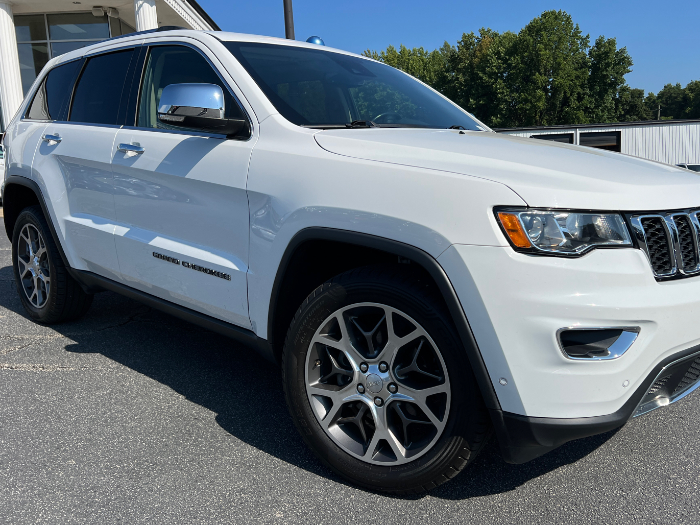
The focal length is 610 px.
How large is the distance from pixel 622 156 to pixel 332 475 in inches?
72.0

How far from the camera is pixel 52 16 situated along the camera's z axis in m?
21.4

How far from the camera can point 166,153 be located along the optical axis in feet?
9.88

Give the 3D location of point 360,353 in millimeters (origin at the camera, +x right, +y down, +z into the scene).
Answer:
(42, 348, 2316)

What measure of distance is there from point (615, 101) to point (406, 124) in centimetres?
6215

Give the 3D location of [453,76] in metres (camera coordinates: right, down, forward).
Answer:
(10.54, -18.92, 61.92)

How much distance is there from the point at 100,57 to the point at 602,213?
3324 mm

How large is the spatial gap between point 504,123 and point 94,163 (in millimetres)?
55735

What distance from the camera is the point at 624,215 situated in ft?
6.30

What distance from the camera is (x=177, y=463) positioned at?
256cm

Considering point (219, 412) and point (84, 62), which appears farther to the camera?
point (84, 62)

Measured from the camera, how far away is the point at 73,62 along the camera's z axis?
4.22m

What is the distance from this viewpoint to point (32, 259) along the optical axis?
14.5ft

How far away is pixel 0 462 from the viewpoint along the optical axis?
2.60 m

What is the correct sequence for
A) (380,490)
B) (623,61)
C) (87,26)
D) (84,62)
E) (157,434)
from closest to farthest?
(380,490), (157,434), (84,62), (87,26), (623,61)

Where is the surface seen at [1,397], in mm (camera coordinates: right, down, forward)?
(-1846, 718, 3269)

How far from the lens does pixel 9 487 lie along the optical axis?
7.90 feet

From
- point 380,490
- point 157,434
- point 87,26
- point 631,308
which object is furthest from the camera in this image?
point 87,26

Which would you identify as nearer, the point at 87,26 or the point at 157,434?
the point at 157,434

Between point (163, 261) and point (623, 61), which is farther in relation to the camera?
point (623, 61)

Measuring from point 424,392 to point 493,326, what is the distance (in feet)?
1.38

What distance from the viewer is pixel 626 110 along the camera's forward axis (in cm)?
6362

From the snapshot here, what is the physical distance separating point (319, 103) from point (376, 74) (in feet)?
2.33
